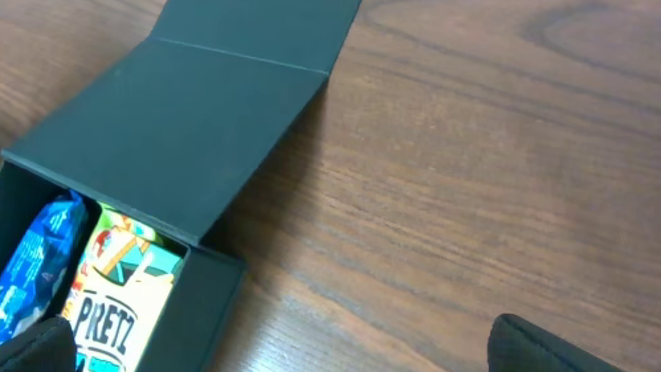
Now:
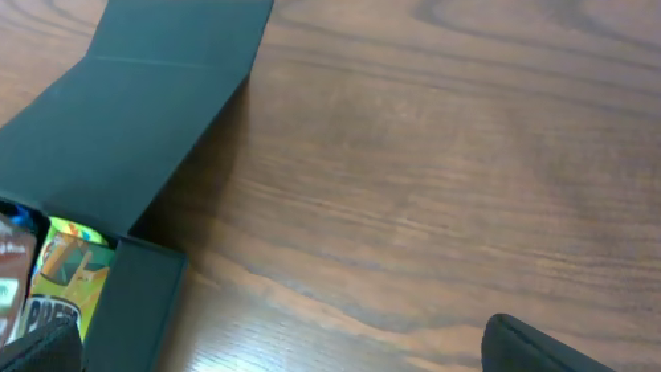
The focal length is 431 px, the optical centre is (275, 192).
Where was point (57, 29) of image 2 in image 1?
[121, 4]
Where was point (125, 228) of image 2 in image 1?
[195, 235]
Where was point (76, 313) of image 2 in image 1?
[132, 317]
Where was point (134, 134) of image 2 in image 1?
[204, 130]
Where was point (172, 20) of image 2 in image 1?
[247, 8]
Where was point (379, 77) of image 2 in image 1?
[476, 98]
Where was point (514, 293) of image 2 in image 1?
[616, 359]
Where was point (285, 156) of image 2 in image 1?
[362, 172]
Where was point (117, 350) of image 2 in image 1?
[171, 362]
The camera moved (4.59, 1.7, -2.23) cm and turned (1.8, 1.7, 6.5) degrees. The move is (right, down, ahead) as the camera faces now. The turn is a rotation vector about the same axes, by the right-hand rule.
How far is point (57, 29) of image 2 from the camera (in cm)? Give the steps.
Same point in image 1: (121, 4)
Lens distortion: small
With the camera's turn undone = (121, 4) rotated by (-1.8, -1.7, -6.5) degrees = (89, 37)
Parallax in x = 89 - 57 = 32 px
Pixels from centre = 89 - 275 = -186 px
Depth = (focal length · move right - pixels from centre · move ahead) / parallax = (431 · 4.59 - (-186) · (-2.23)) / 32 = (1978.29 - 414.78) / 32 = 1563.51 / 32 = 48.9 cm
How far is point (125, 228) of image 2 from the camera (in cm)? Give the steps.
Same point in image 1: (195, 235)
Lens distortion: small
With the camera's turn undone = (195, 235) rotated by (-1.8, -1.7, -6.5) degrees = (188, 259)
Parallax in x = 188 - 125 = 63 px
Pixels from centre = 188 - 275 = -87 px
Depth = (focal length · move right - pixels from centre · move ahead) / parallax = (431 · 4.59 - (-87) · (-2.23)) / 63 = (1978.29 - 194.01) / 63 = 1784.28 / 63 = 28.3 cm
